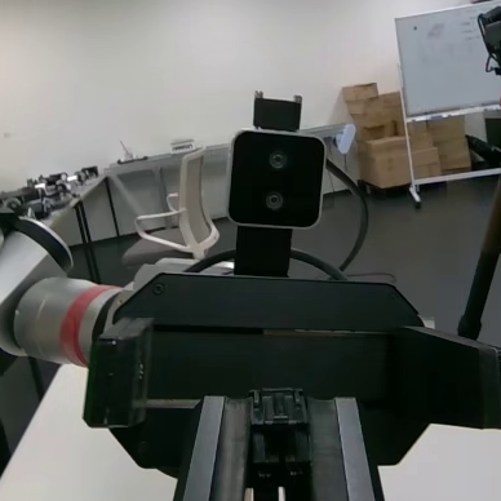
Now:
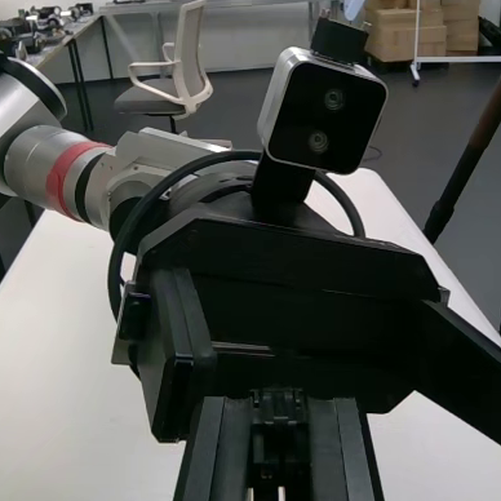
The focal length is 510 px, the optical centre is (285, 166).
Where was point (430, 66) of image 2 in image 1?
[429, 187]
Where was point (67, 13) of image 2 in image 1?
[74, 178]
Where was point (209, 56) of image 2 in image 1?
[213, 203]
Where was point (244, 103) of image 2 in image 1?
hidden
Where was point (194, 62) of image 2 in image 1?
[198, 209]
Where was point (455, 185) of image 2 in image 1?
[477, 296]
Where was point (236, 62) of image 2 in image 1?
hidden
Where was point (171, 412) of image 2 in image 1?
on the gripper
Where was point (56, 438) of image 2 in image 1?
out of view
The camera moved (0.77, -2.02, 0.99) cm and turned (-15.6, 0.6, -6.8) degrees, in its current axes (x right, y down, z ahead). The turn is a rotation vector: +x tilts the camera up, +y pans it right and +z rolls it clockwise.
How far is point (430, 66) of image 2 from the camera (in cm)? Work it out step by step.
In image 1: (429, 187)
Lens distortion: small
With the camera's turn undone = (429, 187) rotated by (15.6, -0.6, 6.8) degrees = (431, 64)
Parallax in y = 64 - 66 = -2 px, too small to triangulate
Estimated depth: about 501.2 cm
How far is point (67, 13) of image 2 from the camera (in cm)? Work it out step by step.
In image 1: (74, 178)
Lens distortion: small
With the camera's turn undone = (74, 178) rotated by (15.6, -0.6, 6.8) degrees = (68, 9)
Parallax in y = 9 - 13 = -4 px, too small to triangulate
Estimated depth: about 392.7 cm
